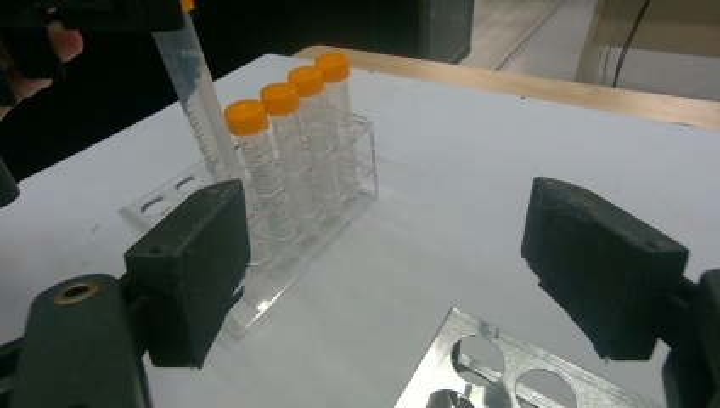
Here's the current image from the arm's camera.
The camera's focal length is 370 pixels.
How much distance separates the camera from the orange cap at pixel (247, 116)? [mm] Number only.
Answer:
185
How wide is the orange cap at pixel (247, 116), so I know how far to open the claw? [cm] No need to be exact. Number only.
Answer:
2
